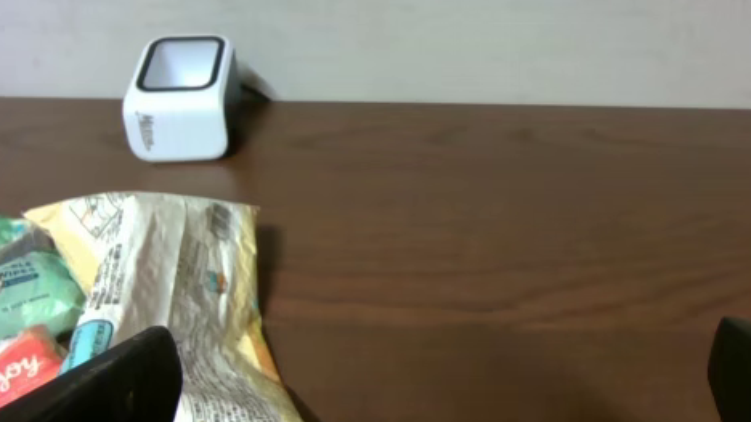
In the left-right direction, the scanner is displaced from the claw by 23cm to the left.
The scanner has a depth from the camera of 45cm.
